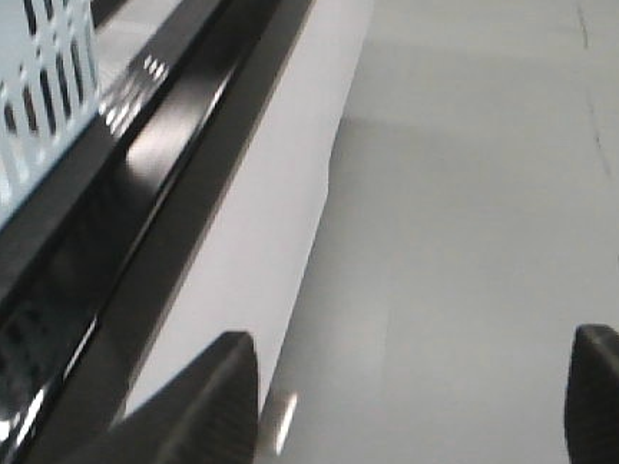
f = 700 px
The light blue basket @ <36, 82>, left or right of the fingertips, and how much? Left 182 millimetres
